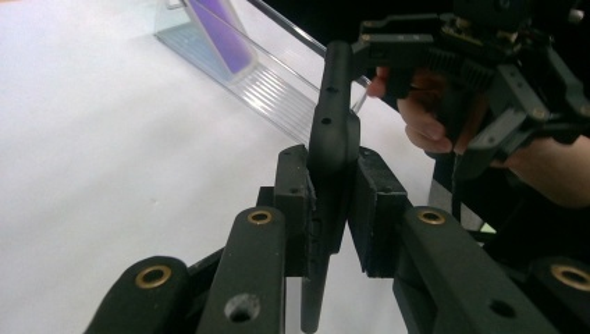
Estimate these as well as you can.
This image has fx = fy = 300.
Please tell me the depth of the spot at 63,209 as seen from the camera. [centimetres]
That's 20.9 cm.

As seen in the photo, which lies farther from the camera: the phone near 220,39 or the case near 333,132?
The farther one is the phone.

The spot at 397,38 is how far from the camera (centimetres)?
It's about 20.5 cm away.

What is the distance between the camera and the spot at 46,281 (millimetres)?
It's 182 mm away.

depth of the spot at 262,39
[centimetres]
Maybe 46.5 cm.

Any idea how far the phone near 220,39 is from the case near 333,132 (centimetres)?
Estimated: 32.3 cm.

